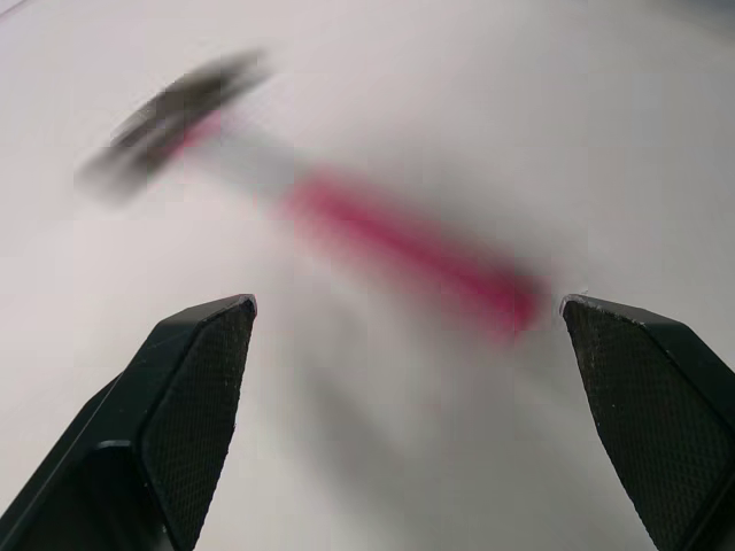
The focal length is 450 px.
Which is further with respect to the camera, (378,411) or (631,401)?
(378,411)

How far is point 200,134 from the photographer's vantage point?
19.0 cm

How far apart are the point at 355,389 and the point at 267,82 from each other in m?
0.142

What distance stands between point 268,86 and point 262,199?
60mm

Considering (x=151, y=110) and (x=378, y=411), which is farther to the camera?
(x=151, y=110)

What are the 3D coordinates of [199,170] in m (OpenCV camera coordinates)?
(-0.069, -0.042, 0.183)

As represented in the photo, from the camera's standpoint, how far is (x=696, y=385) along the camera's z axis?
0.062 m

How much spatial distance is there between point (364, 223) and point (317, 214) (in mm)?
18

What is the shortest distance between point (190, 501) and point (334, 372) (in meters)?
0.077

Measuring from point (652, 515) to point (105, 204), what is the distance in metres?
0.197

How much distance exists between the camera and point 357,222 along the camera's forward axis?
0.170 meters

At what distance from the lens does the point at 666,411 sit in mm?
67

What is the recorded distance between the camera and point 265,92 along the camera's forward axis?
19.9 cm

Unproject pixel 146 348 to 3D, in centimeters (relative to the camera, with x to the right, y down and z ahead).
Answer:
(-3.4, 1.1, 6.8)

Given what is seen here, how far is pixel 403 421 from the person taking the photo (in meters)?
0.134

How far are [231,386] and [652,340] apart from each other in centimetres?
7.4

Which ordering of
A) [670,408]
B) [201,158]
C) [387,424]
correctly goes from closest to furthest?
[670,408] → [387,424] → [201,158]

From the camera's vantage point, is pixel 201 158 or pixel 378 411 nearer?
pixel 378 411

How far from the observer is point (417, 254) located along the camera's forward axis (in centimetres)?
16.2

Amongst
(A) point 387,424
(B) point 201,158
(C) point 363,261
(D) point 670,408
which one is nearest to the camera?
(D) point 670,408

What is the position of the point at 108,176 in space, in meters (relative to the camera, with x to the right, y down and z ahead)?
(-0.107, -0.041, 0.185)

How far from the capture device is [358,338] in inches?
5.90

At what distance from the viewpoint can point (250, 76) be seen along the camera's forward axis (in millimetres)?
203
